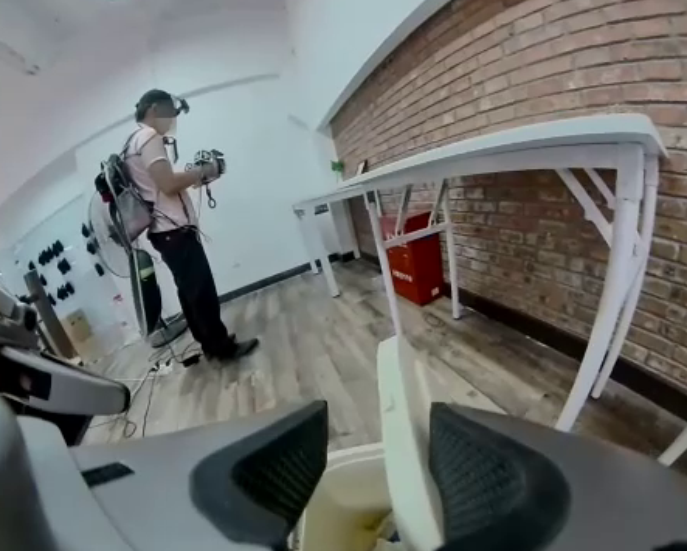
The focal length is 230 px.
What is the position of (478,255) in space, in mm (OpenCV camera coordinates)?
(641, -105, 1001)

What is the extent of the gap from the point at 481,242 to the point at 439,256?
32.7 centimetres

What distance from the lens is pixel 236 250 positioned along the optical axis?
234.2 centimetres

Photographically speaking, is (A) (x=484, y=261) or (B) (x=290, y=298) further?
(B) (x=290, y=298)

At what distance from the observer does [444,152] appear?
288 mm

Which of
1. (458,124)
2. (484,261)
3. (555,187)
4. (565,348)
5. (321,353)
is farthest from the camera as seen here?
(321,353)

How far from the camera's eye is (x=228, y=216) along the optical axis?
88.44 inches

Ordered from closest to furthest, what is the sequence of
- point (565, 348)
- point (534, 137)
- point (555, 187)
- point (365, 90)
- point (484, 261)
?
point (534, 137) → point (555, 187) → point (565, 348) → point (484, 261) → point (365, 90)

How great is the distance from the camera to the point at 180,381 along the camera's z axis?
1.239m

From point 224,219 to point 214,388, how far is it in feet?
5.512

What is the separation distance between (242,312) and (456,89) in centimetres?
214.6

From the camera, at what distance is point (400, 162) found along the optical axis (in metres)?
0.394

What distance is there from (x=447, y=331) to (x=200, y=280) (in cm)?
131.5

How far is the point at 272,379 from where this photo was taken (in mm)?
1080

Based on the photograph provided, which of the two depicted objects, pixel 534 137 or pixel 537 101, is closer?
pixel 534 137

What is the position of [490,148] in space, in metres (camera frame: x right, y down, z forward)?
(0.169, -0.156, 0.227)

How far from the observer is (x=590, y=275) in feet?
1.688

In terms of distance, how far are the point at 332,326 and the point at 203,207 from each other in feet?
5.931

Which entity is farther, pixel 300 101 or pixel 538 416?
pixel 300 101

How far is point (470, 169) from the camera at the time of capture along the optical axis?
35.7 centimetres

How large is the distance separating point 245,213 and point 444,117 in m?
1.986

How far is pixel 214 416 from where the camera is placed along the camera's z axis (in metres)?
0.922

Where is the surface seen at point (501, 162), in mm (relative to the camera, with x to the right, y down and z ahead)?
(233, -178, 289)
